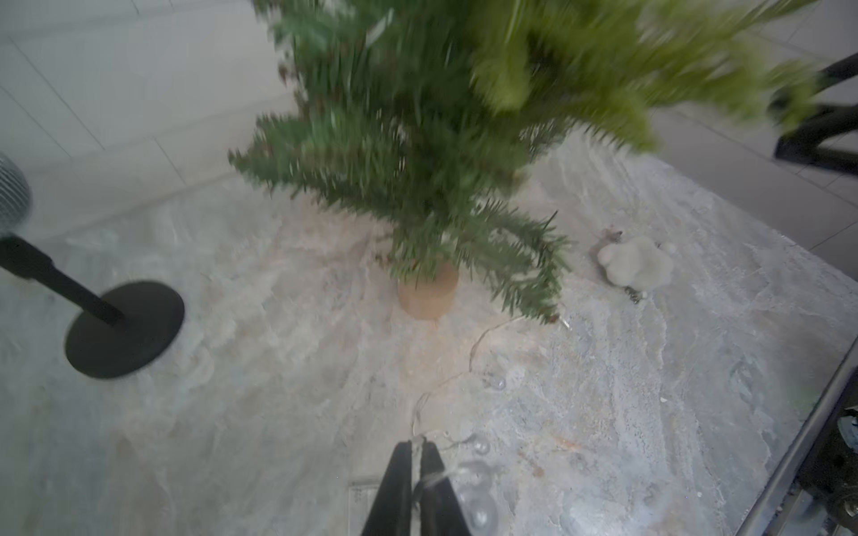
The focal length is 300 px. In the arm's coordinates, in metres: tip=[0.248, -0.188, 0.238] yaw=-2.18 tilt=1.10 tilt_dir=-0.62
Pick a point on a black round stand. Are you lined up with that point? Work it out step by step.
Black round stand: at (123, 328)
Going straight down, the gripper lands at: (408, 491)
Error right in the image ≈ -0.325 m
Error up in the image ≈ 0.141 m
Image right, in the arm's axes = (cos(yaw), sin(yaw)) = (cos(-2.18), sin(-2.18)) = (-0.572, -0.820)
Image up, in the arm's axes = (-sin(yaw), cos(yaw)) = (0.820, -0.572)
Move = error right × image right + error up × image up = -0.325 × (-0.572, -0.820) + 0.141 × (0.820, -0.572) = (0.302, 0.186) m
New position = tip + move = (0.248, -0.188) + (0.302, 0.186) = (0.550, -0.002) m
Length of the move = √(0.302² + 0.186²) = 0.355 m
Lined up (within 0.02 m)? 0.355 ≥ 0.02, so no
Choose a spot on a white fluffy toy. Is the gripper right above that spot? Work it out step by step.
White fluffy toy: at (636, 267)
Going straight down, the gripper lands at: (408, 491)
Error right in the image ≈ 0.307 m
Error up in the image ≈ 0.240 m
Image right, in the arm's axes = (cos(yaw), sin(yaw)) = (cos(-2.18), sin(-2.18)) = (-0.572, -0.820)
Image up, in the arm's axes = (-sin(yaw), cos(yaw)) = (0.820, -0.572)
Move = error right × image right + error up × image up = 0.307 × (-0.572, -0.820) + 0.240 × (0.820, -0.572) = (0.021, -0.389) m
New position = tip + move = (0.248, -0.188) + (0.021, -0.389) = (0.269, -0.577) m
Length of the move = √(0.021² + (-0.389)²) = 0.390 m
Lined up (within 0.02 m)? 0.390 ≥ 0.02, so no
